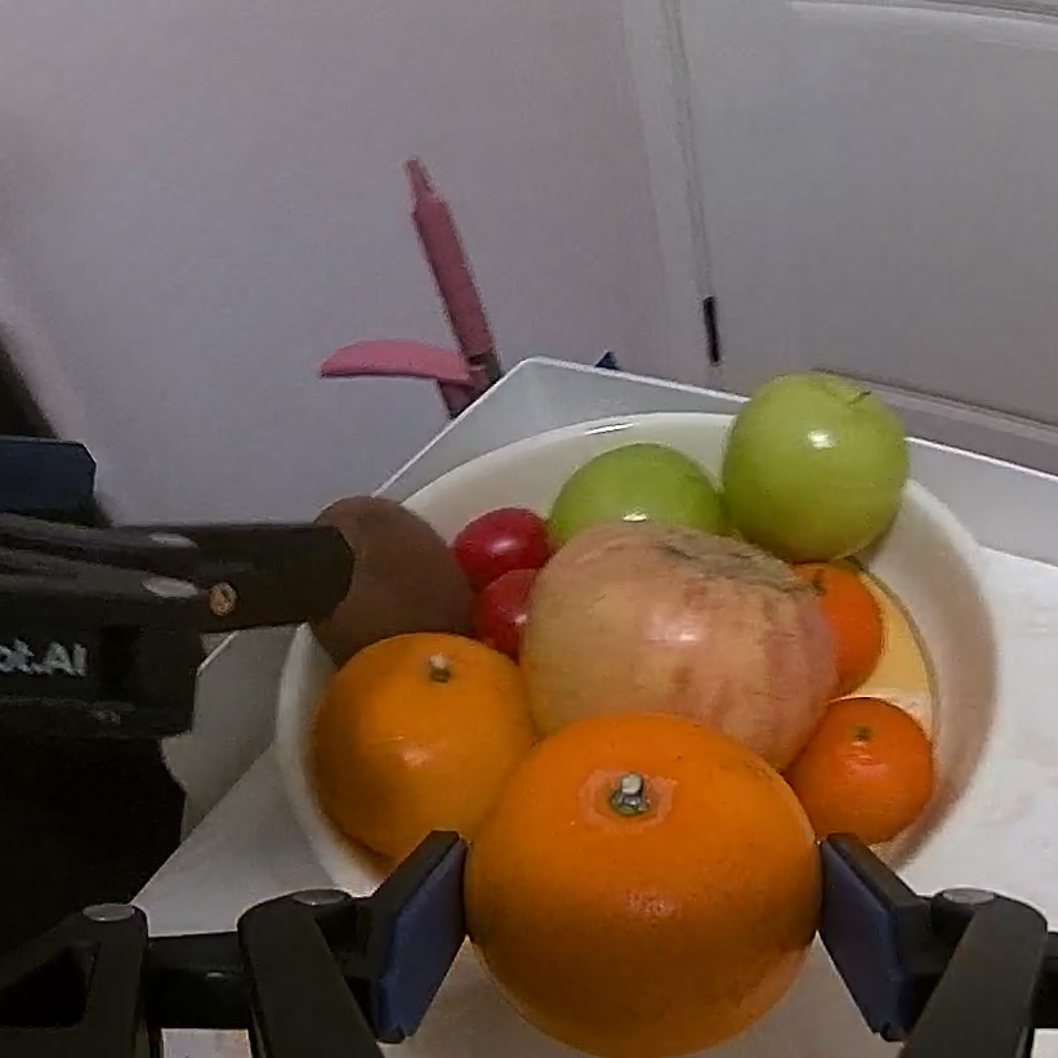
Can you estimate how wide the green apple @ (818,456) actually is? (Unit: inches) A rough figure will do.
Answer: 2 in
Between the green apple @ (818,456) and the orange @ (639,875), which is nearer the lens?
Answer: the orange
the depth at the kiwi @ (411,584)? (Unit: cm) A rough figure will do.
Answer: 25 cm
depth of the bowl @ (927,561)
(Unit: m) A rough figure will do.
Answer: 0.28 m
